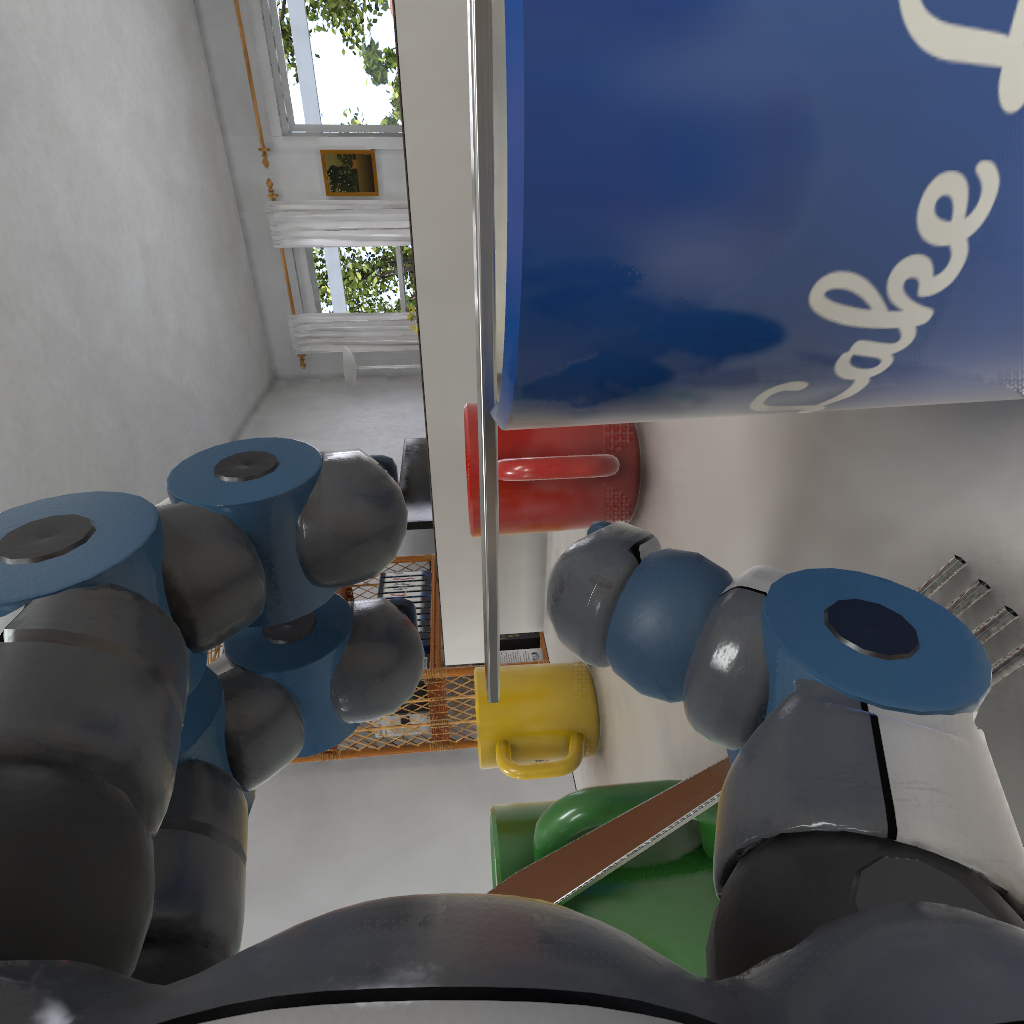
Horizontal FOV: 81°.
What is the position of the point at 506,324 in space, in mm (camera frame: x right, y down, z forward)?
(-1, -22, 69)

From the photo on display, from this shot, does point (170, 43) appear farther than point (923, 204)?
Yes

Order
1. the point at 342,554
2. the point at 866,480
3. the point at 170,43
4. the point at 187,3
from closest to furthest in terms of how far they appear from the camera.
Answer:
the point at 342,554
the point at 866,480
the point at 170,43
the point at 187,3

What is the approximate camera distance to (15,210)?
2130 mm

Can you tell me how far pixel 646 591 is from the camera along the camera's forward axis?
88mm

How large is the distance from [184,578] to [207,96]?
5166 millimetres

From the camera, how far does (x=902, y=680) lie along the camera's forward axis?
0.069 meters

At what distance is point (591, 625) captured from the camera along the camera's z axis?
92 mm

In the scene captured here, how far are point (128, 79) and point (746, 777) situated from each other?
13.433 ft

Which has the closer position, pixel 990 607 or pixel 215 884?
pixel 215 884

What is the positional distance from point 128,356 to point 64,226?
1.947 feet

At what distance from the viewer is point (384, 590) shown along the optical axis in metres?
2.107

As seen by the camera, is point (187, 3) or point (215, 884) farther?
point (187, 3)

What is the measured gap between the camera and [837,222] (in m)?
0.063

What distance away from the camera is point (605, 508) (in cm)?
33.6

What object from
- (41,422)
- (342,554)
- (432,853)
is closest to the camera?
(342,554)

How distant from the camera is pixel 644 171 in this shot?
0.192 ft

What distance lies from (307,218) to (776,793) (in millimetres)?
5143

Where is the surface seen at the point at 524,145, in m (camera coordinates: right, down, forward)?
(0.001, -0.034, 0.056)

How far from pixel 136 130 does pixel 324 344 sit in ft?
6.677

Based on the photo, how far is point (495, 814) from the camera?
0.220 metres

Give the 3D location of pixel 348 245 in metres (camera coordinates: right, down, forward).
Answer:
(-1.242, -2.024, 4.542)

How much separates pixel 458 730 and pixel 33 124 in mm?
2747
